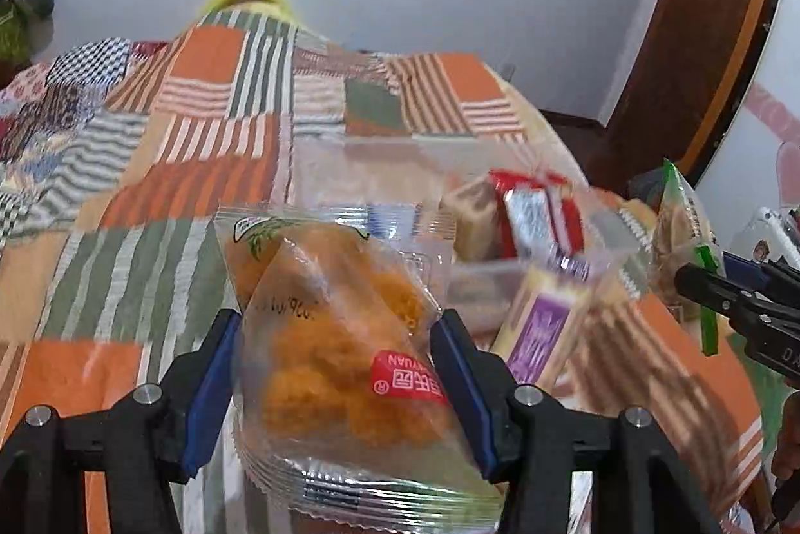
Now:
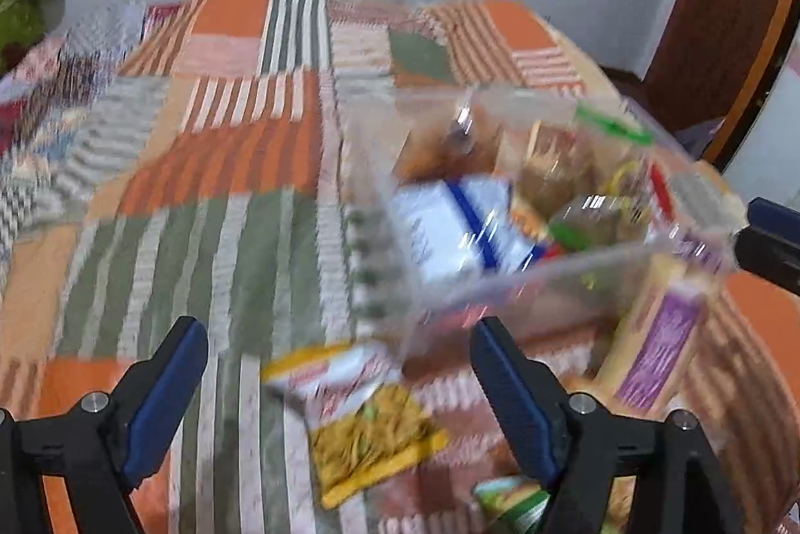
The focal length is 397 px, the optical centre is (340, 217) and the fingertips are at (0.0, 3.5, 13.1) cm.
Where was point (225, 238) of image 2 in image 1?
[188, 249]
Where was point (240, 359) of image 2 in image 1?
[193, 341]
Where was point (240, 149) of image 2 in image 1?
[206, 180]
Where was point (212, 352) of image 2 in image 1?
[170, 335]
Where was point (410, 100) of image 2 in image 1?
[358, 144]
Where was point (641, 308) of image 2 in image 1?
[516, 310]
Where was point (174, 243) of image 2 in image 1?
[146, 251]
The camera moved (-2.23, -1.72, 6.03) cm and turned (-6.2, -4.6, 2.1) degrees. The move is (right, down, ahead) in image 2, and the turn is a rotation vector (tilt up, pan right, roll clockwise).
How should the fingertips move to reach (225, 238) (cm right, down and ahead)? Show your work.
In image 1: (188, 249)
Lens distortion: too large to triangulate
Estimated depth ≈ 25.1 cm
Right of the camera ≈ -7.5 cm
Down from the camera ≈ 1.4 cm
Offset = (right, down, depth) − fingertips = (-7.5, 1.4, 25.1) − (0.0, 3.5, 13.1) = (-7.5, -2.1, 12.0) cm
Between the fingers? no
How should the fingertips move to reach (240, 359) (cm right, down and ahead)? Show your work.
In image 1: (193, 341)
Lens distortion: large, but it mostly cancels out here
With the camera's turn undone = (193, 341) rotated by (6.2, 4.6, -2.1) degrees = (235, 297)
Shift in y = 297 − 359 = -62 px
Pixels from centre = 297 − 217 = 80 px
Depth = (focal length × move down − pixels from centre × move ahead) / shift = (397 × (-1.72) − 80 × 6.03) / (-62) = (-682.84 − 482.4) / (-62) = -1165.24 / (-62) = 18.8 cm
Right of the camera ≈ -5.1 cm
Down from the camera ≈ 7.2 cm
Offset = (right, down, depth) − fingertips = (-5.1, 7.2, 18.8) − (0.0, 3.5, 13.1) = (-5.1, 3.7, 5.7) cm
Between the fingers? no
